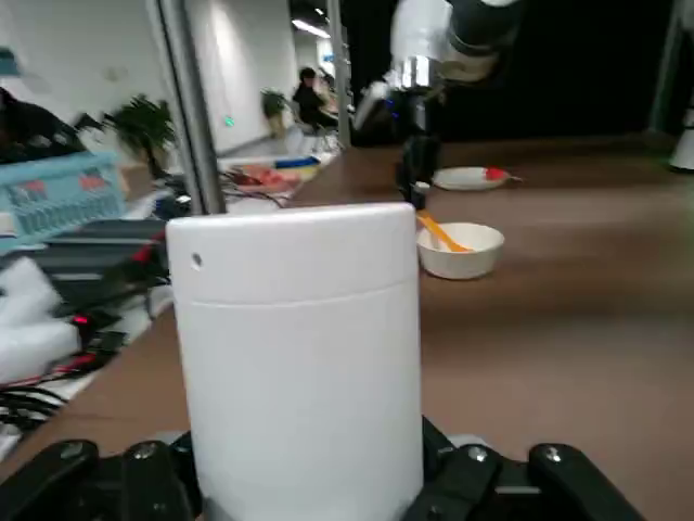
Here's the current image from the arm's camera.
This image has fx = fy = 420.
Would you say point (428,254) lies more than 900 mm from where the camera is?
No

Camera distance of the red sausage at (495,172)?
1049 mm

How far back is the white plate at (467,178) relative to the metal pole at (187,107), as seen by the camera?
479 mm

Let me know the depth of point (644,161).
1097 mm

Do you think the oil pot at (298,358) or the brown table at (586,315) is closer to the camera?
The oil pot

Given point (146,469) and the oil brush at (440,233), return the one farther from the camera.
The oil brush at (440,233)

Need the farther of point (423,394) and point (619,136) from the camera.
Point (619,136)

